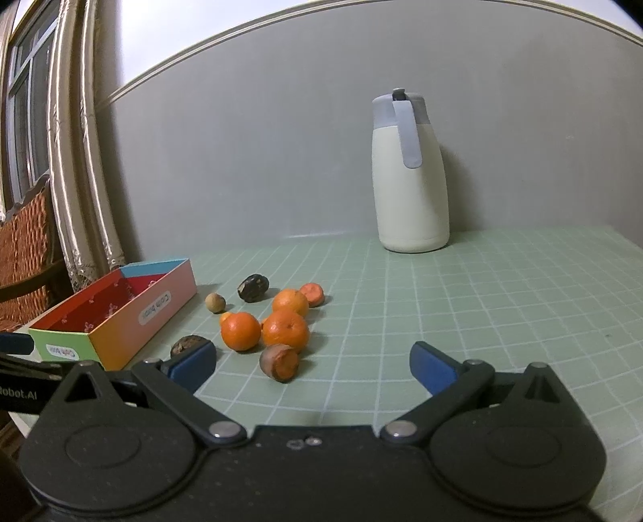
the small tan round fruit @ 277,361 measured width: 0.03m
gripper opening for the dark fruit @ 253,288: 0.04m
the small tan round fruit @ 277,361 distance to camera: 0.23m
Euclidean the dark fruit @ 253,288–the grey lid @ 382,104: 0.35m
